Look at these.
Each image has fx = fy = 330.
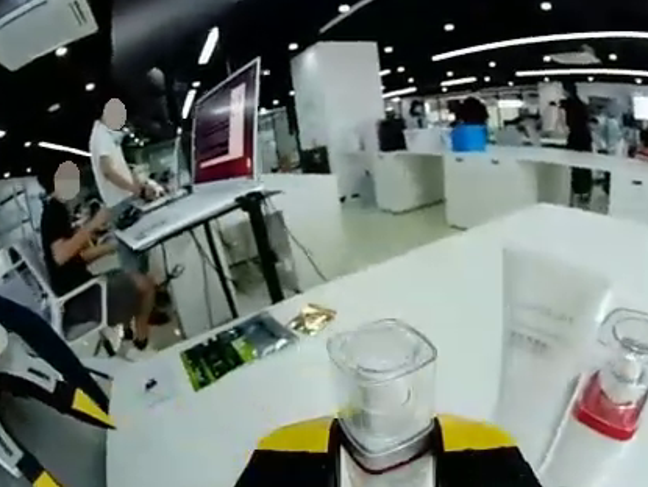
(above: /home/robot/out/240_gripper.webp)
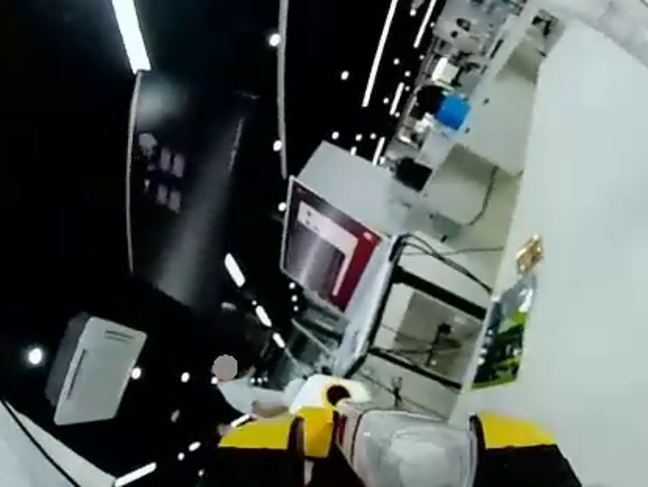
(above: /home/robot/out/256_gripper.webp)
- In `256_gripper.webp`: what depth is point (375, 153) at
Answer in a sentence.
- That's 5.485 m.
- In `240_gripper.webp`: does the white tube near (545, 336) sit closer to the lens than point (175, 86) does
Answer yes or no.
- Yes.
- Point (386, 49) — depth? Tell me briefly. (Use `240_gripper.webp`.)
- Roughly 4.675 m.
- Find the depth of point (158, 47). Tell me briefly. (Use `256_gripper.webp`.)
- About 1.835 m.
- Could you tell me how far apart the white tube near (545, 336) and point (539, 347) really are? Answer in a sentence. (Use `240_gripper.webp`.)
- My estimate is 0.007 m.
